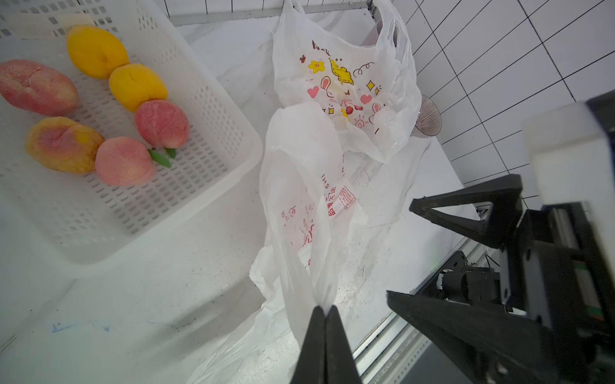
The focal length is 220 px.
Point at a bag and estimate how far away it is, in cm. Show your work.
Pixel: (359, 82)
Edges: (274, 81), (415, 81)
Span in the image = 415 − 274 = 141 px
True span ≈ 32.2 cm
Distance from the camera = focal length × true span / span in the image = 220 × 32.2 / 141 = 50.2 cm
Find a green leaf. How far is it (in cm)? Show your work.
Pixel: (159, 157)
Edges: (149, 153), (170, 164)
Span in the image = √((170 − 149)² + (164 − 153)²) = 24 px
True span ≈ 3.7 cm
Distance from the camera = focal length × true span / span in the image = 220 × 3.7 / 24 = 33.9 cm
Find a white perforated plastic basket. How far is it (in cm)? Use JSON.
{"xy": [88, 221], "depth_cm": 28.8}
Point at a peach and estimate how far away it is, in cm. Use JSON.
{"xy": [125, 163], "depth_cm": 29.4}
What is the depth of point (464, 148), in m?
0.641
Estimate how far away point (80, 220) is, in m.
0.277
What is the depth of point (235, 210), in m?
0.395
